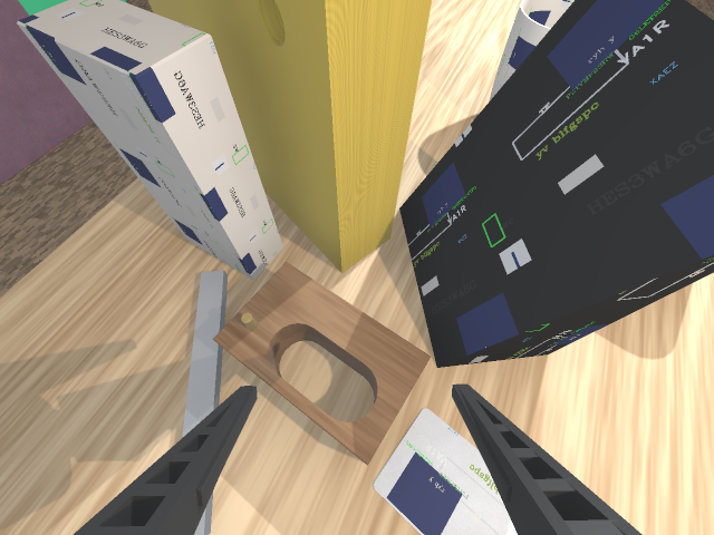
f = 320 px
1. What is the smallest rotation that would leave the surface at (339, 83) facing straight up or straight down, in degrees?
90 degrees
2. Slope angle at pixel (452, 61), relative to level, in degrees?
0 degrees
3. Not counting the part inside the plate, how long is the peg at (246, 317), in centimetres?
1.2 cm
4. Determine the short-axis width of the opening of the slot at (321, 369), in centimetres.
3.2 cm
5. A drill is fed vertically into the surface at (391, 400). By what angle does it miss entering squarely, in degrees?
0 degrees
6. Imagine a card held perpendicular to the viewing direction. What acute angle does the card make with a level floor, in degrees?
30 degrees
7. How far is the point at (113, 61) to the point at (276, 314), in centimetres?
13.5 cm
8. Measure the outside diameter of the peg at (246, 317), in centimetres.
0.6 cm
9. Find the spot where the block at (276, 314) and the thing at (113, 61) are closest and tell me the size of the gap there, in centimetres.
2.7 cm
